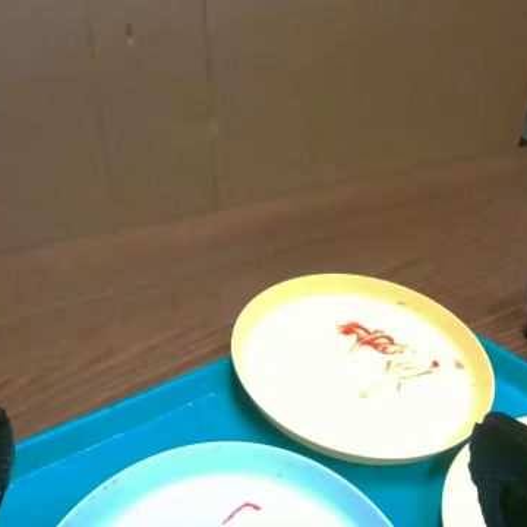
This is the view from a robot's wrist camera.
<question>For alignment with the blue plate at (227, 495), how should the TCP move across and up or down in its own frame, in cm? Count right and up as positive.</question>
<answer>(-1.0, -16.3)</answer>
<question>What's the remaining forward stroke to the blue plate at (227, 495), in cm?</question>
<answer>11.3</answer>
